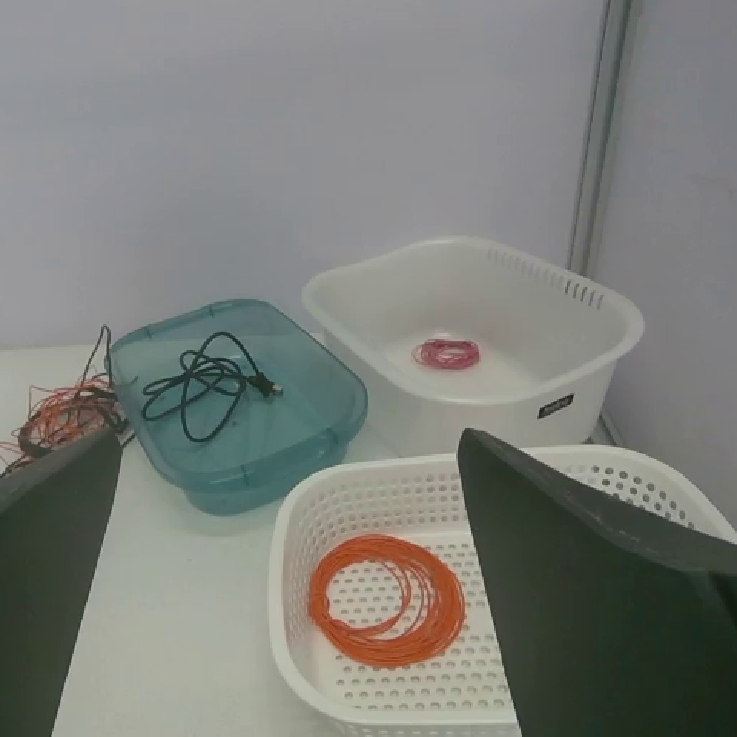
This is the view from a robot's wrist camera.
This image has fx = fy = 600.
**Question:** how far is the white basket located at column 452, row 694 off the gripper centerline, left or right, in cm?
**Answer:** 12.9 centimeters to the right

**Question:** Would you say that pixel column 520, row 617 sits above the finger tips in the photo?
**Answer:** no

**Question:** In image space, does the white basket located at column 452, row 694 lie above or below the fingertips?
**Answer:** below

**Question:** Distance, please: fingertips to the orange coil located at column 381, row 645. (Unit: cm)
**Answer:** 41.5 centimeters

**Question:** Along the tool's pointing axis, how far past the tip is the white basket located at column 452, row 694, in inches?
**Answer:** 0.8 inches

